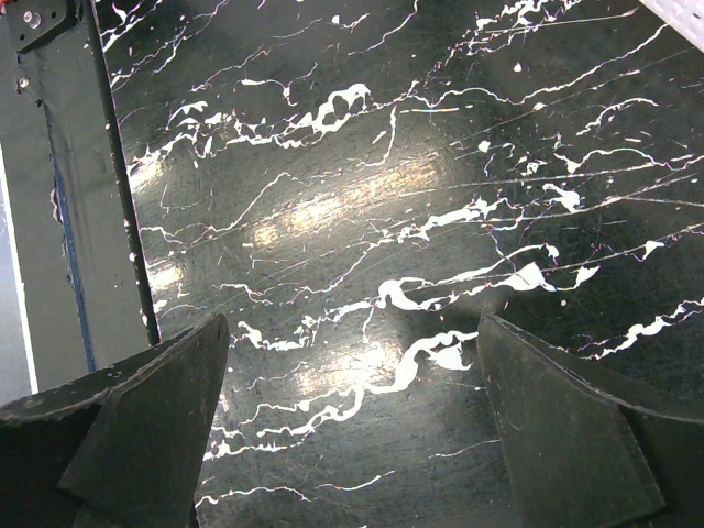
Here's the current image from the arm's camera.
Where along the depth axis is the dark rail at pixel (77, 198), counting from the camera? No need to be exact.
351mm
Out of point (451, 329) and point (490, 370), which one is the farther away?
point (451, 329)
Assess if point (440, 122) is at a larger distance from the camera than point (644, 443).
yes
So how far is point (686, 293) from point (418, 341)? No need to be exact.
139mm
Please compare point (609, 480) and point (418, 341) and say which is nearer to the camera.
point (609, 480)
Estimate depth: point (686, 293). No need to be exact.
213mm
I'd like to know the distance between point (451, 329) and point (644, 443). No need to be exact.
187mm
